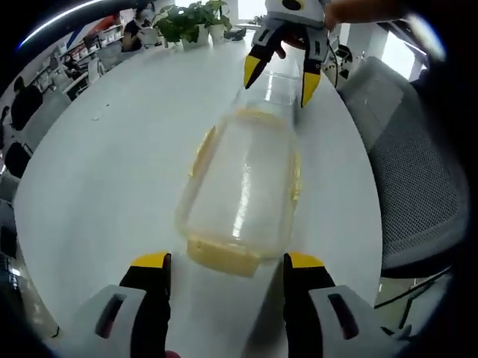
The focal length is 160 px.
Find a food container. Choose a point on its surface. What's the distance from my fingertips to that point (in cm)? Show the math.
Where the fingertips would meet: at (231, 241), depth ≈ 12.4 cm
Food container: at (234, 212), depth ≈ 15.2 cm
Forward = object depth − fingertip depth = 15.2 − 12.4 = 2.8 cm
Right of the fingertips ≈ 0.3 cm
Down from the fingertips ≈ -1.9 cm
Total distance = √(forward² + right² + down²) = √(2.8² + 0.3² + (-1.9)²) = 3.4 cm
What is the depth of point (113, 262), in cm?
11.9
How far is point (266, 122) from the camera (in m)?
0.219
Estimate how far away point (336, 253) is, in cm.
12.5
